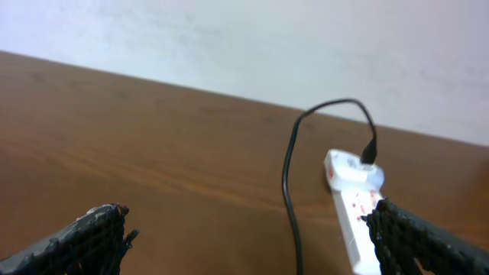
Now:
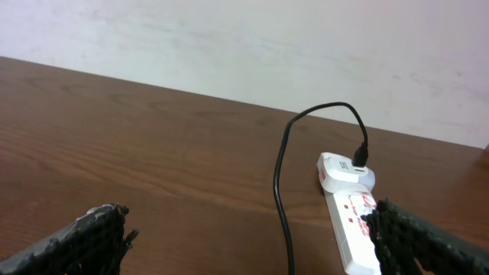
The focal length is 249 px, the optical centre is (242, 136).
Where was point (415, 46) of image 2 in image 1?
[425, 42]
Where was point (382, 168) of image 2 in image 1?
[391, 166]
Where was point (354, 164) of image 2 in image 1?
[362, 162]
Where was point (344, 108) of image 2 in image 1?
[353, 105]
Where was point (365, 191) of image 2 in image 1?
[373, 189]
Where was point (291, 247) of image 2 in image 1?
[298, 246]
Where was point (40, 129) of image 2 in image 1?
[47, 125]
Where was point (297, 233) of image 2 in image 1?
[304, 231]
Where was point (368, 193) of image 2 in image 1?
[377, 192]
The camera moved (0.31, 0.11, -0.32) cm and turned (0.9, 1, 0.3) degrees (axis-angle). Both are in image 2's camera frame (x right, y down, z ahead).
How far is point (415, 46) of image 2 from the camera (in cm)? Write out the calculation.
Same point in image 1: (425, 42)
Lens distortion: small
Corrected for the turn = (425, 42) rotated by (-0.9, -1, -0.3) degrees = (417, 47)
Parallax in x = 417 − 415 = 2 px, too small to triangulate
Depth ≈ 52.5 cm
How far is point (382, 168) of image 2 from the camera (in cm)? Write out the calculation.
Same point in image 1: (391, 166)
Lens distortion: small
Corrected for the turn = (391, 166) rotated by (-0.9, -1, -0.3) degrees = (386, 169)
Parallax in x = 386 − 382 = 4 px, too small to triangulate
Depth ≈ 45.4 cm
